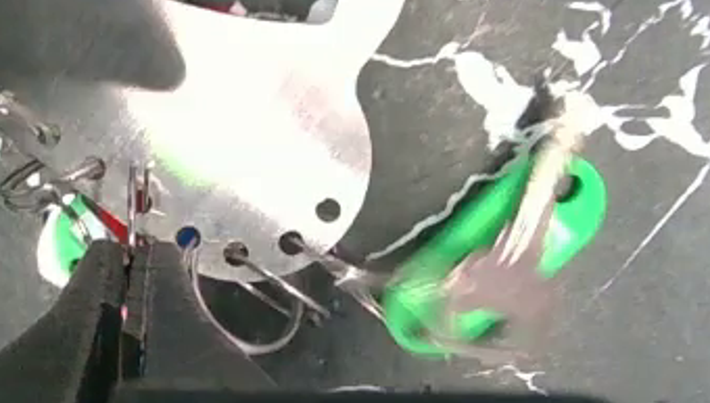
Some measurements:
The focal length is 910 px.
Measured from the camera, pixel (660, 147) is 18.3 centimeters away.
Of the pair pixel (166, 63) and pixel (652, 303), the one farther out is pixel (652, 303).
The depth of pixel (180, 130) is 16.5 centimeters.
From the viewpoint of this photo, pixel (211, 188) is 16.7 centimeters away.
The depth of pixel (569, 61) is 18.0 centimeters.
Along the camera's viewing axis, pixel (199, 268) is 17.0 centimeters out.
